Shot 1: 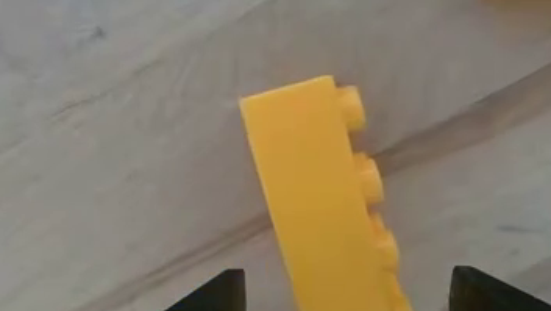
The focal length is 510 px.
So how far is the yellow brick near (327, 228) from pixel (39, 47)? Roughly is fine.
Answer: 9 cm
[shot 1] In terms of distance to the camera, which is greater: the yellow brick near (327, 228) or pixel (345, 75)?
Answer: Pixel (345, 75)
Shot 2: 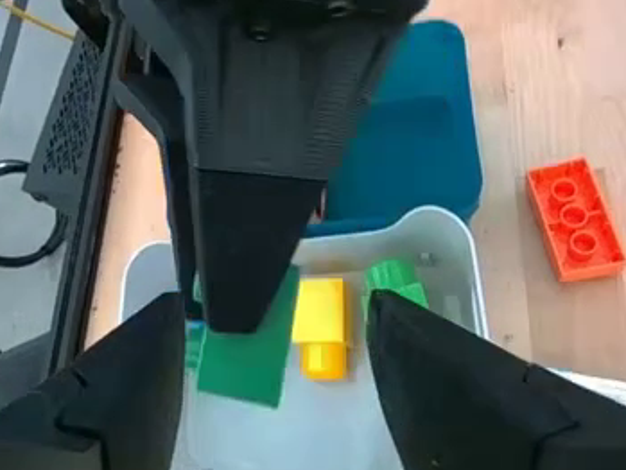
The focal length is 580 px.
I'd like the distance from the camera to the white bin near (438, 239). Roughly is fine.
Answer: 32 cm
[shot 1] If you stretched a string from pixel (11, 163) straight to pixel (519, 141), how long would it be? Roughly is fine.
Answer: 14 cm
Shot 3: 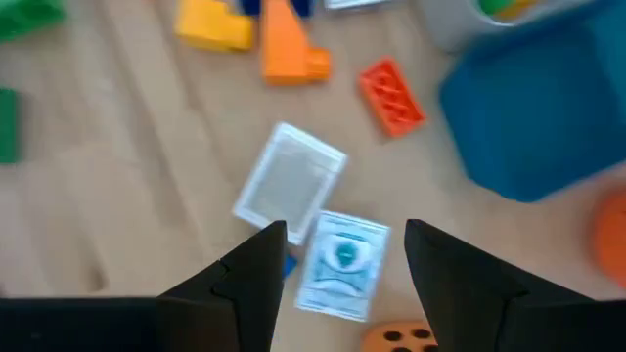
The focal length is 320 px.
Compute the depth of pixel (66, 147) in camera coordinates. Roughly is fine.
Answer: 28 cm
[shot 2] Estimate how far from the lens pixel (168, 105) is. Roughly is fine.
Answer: 16 cm
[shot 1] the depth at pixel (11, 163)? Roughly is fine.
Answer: 14 cm
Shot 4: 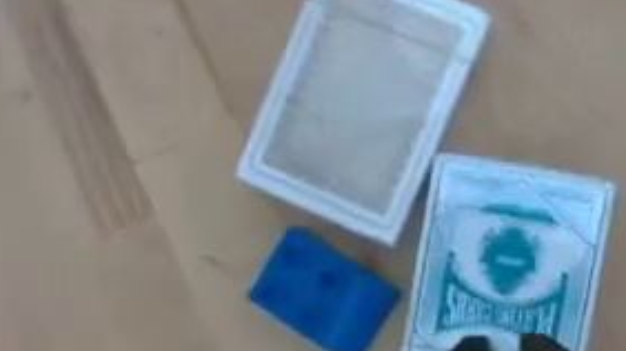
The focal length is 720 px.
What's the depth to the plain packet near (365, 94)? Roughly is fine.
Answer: 26 cm
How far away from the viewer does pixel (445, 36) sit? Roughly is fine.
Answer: 26 cm
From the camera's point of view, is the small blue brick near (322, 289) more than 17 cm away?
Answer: Yes
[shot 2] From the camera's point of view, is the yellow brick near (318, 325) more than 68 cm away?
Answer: No
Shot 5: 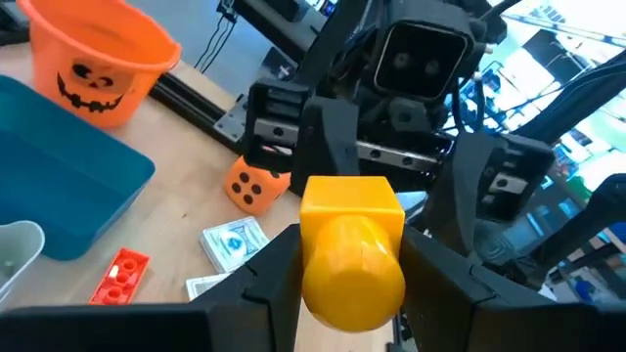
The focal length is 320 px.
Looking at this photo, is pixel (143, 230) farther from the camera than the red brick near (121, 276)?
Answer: Yes
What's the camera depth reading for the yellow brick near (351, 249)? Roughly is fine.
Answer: 8 cm
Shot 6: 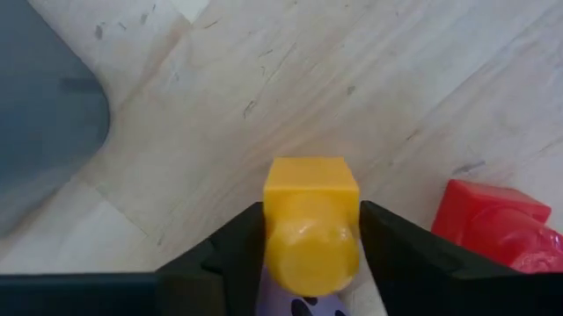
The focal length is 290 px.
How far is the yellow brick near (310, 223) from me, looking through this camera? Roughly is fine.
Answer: 8 cm
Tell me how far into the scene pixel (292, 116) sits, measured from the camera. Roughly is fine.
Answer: 12 cm
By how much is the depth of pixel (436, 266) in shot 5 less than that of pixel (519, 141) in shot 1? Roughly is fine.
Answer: 6 cm
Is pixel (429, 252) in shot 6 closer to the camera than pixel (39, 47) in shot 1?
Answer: Yes
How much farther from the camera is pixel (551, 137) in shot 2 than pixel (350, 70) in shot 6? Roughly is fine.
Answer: 27 cm
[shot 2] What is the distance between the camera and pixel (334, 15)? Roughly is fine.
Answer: 11 cm
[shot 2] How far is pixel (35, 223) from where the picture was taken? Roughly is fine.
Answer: 149 cm
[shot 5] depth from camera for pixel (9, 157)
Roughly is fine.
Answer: 34 cm
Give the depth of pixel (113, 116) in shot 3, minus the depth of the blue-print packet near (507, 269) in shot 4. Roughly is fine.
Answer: 4 cm
